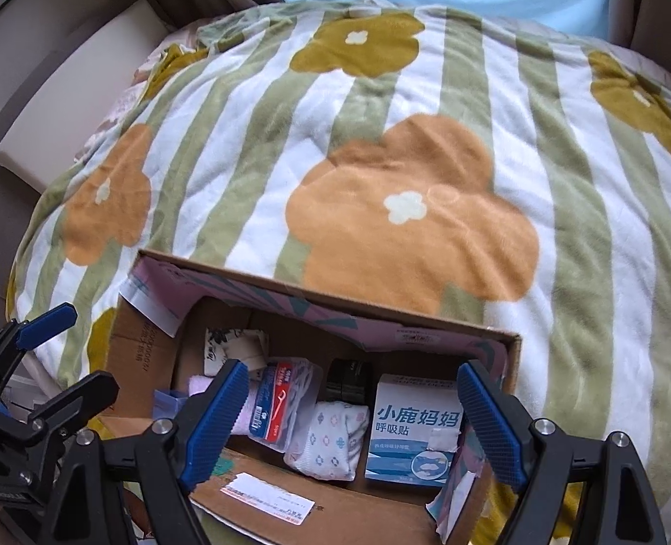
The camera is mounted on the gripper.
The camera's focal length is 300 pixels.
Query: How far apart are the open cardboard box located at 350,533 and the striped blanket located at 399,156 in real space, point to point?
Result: 372mm
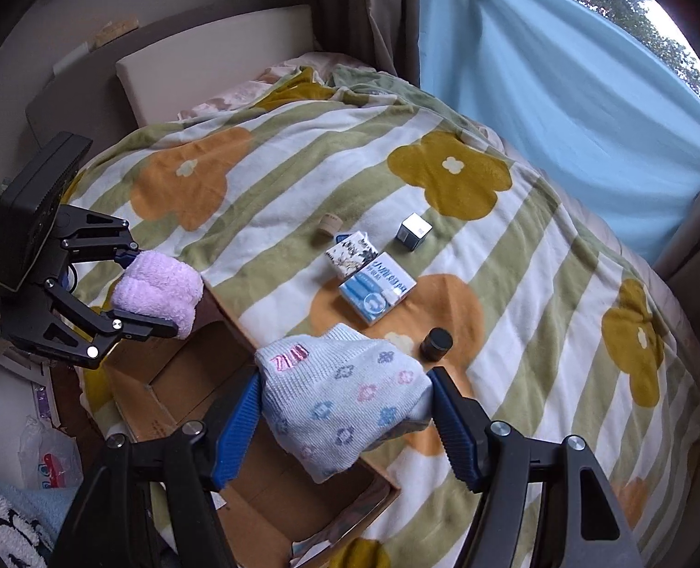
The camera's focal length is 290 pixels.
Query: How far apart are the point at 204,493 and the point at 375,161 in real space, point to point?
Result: 585mm
